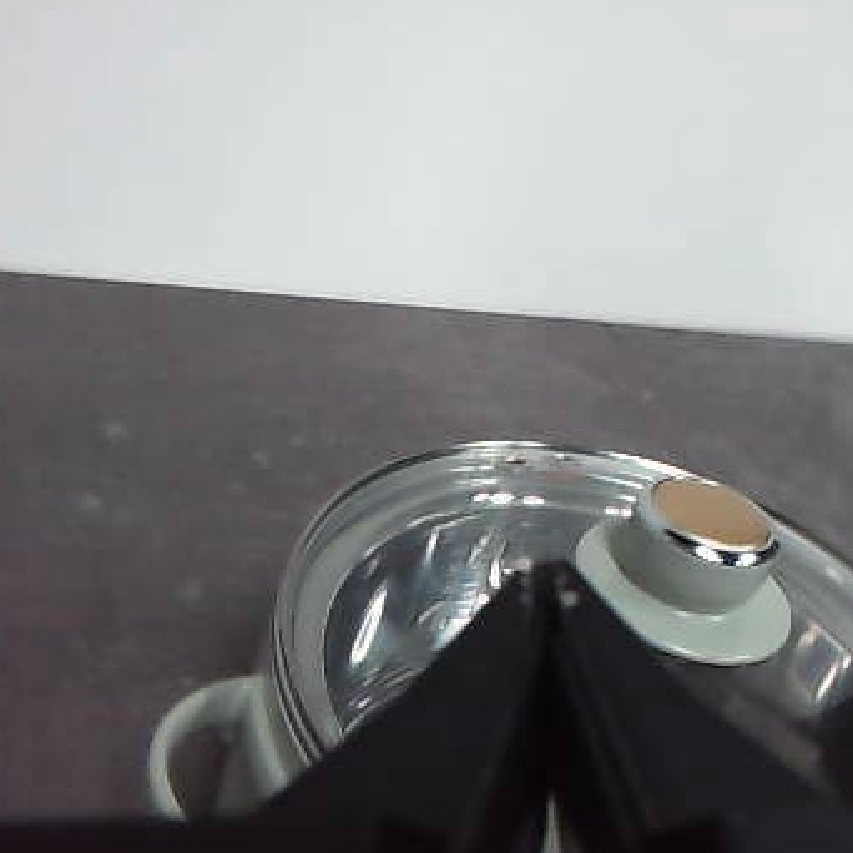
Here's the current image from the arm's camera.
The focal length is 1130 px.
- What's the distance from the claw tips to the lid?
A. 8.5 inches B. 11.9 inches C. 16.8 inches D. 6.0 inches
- A
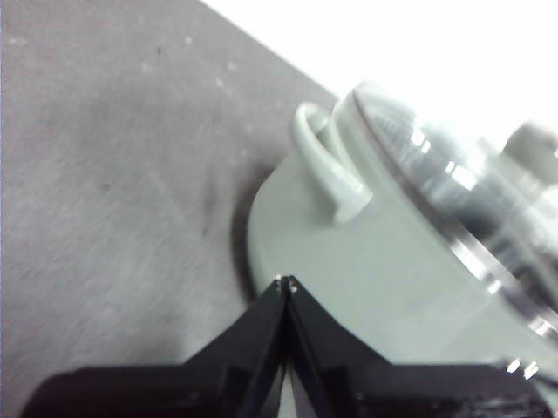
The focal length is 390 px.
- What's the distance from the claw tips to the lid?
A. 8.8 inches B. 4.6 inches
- A
